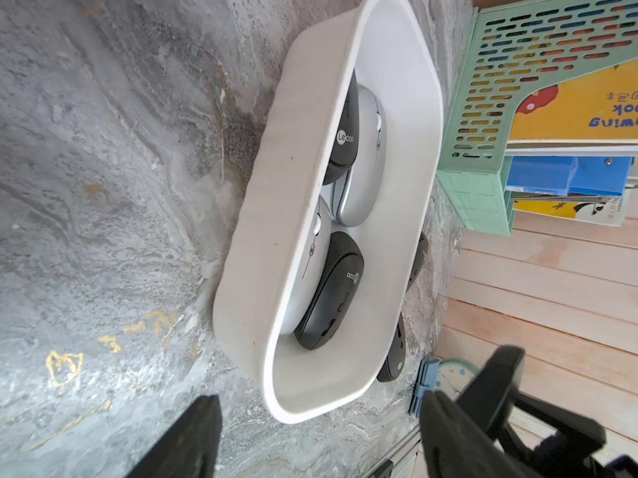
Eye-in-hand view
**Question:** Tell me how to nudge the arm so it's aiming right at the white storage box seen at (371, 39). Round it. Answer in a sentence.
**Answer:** Centering the claw on the white storage box means moving it 3 cm to the right and 10 cm up.

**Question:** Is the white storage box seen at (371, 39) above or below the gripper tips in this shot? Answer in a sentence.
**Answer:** In the shot, the white storage box seen at (371, 39) is above the gripper tips.

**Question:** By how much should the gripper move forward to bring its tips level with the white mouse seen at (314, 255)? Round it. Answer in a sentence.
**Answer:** Ignoring sideways offset, the white mouse seen at (314, 255) is ahead of the fingertips along the gripper's pointing direction by 12 cm.

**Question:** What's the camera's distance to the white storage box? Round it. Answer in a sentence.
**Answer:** The camera sees the white storage box at a depth of 20 cm.

